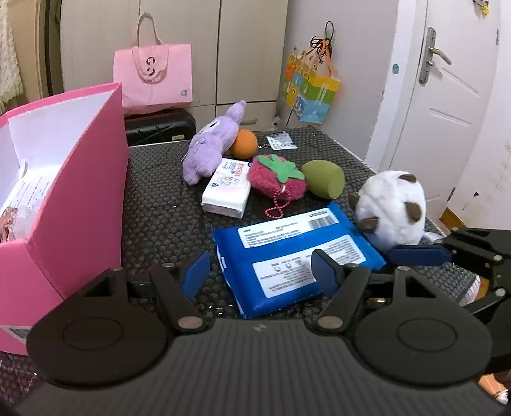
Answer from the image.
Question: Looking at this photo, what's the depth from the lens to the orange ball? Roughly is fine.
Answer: The orange ball sits about 12 inches away.

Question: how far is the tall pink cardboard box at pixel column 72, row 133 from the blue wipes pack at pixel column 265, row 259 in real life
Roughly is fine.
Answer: Somewhere around 12 inches.

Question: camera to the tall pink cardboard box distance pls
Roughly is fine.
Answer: It's roughly 10 inches from the lens.

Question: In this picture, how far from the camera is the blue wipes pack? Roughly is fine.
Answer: It's about 7 inches away.

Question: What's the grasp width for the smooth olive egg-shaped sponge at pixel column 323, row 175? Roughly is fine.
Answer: Around 2 inches across.

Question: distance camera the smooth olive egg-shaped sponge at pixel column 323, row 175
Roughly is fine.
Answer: Looks like 10 inches.

